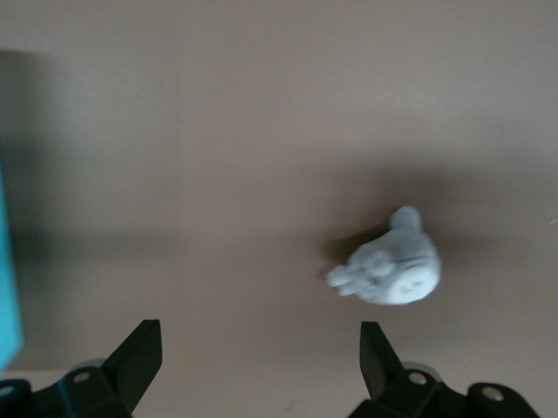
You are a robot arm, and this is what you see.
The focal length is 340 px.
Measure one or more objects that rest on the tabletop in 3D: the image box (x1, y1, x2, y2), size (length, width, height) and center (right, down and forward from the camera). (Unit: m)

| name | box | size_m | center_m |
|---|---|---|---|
| gray plush toy | [327, 206, 441, 305] | [0.124, 0.063, 0.069] | [0.117, 0.060, 0.360] |

